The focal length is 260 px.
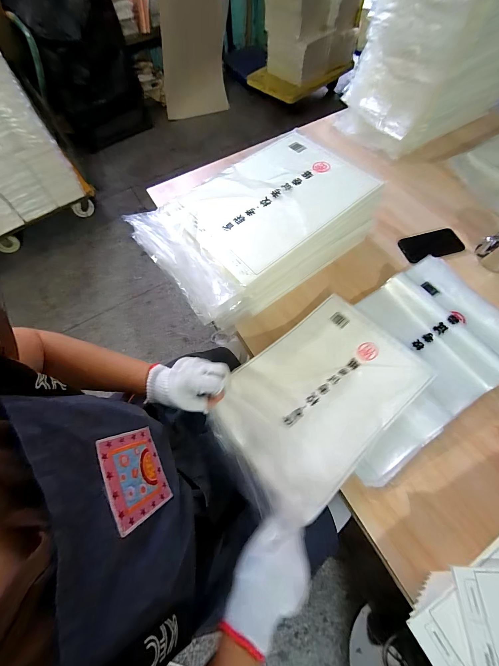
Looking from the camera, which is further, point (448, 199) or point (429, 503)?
point (448, 199)

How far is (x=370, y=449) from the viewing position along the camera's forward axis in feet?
1.553

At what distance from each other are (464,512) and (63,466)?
0.591 metres

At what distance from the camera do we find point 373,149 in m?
0.836

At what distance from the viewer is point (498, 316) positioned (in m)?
0.555

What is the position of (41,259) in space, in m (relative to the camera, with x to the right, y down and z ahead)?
(-1.467, -0.518, 1.861)

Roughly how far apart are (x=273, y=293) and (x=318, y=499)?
40.3cm

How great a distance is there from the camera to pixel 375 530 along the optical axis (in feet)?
1.445

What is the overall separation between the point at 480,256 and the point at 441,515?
58.1 cm

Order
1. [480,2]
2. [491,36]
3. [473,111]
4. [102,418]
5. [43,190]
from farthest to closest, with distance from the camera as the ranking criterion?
[43,190] > [473,111] > [491,36] > [480,2] > [102,418]

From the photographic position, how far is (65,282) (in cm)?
176.9

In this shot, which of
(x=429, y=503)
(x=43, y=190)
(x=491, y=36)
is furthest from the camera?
(x=43, y=190)

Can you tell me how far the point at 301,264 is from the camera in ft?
1.877

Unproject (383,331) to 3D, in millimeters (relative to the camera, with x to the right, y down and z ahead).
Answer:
(279, -3, 551)

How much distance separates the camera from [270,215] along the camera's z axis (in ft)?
1.735

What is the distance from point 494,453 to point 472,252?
46.3 centimetres

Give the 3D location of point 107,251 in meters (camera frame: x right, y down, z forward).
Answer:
(-1.006, -0.573, 1.866)

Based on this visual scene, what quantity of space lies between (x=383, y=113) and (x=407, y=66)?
128 mm

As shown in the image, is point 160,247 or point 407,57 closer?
point 160,247

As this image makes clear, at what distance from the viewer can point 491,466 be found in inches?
18.35

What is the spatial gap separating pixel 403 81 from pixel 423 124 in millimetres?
120

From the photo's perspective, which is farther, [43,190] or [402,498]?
[43,190]

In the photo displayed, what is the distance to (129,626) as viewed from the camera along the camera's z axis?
0.190m
